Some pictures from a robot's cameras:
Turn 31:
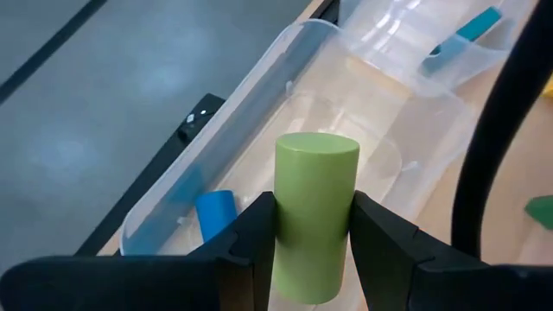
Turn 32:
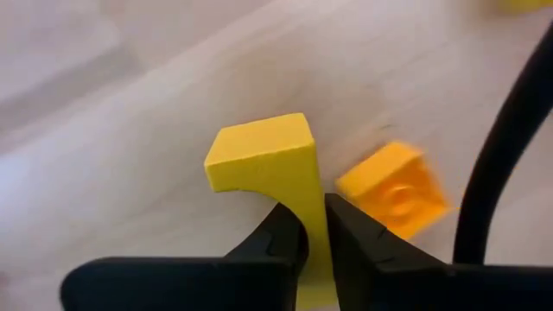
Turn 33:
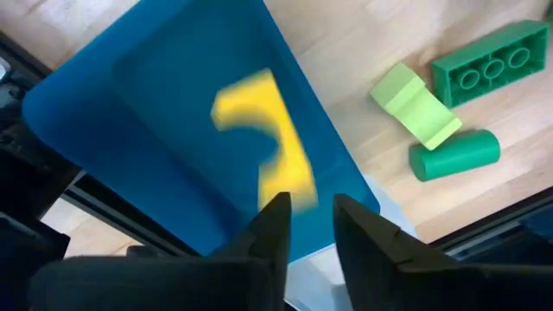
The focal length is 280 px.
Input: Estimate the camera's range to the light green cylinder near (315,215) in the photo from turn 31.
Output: Roughly 3.5 inches from the viewpoint.
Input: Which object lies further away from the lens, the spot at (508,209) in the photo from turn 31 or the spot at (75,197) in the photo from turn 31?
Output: The farther one is the spot at (75,197) in the photo from turn 31.
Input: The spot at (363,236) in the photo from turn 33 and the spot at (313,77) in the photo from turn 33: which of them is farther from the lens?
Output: The spot at (313,77) in the photo from turn 33, by depth.
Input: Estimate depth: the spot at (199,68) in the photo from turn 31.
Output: Roughly 50.5 inches from the viewpoint.
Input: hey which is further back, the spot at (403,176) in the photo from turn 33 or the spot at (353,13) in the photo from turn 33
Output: The spot at (403,176) in the photo from turn 33.
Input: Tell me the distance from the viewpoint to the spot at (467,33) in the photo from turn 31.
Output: It's about 9.7 inches away.
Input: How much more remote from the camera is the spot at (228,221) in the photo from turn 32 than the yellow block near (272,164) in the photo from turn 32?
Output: By about 2.2 inches.
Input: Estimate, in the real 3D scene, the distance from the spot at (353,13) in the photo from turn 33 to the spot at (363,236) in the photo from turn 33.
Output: The distance is about 6.2 inches.
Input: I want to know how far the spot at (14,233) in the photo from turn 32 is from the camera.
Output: 4.8 inches from the camera.
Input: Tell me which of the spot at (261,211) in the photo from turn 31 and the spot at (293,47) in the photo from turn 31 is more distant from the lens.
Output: Farther: the spot at (293,47) in the photo from turn 31
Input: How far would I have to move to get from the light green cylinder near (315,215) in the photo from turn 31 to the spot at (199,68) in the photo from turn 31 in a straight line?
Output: About 52.1 inches.
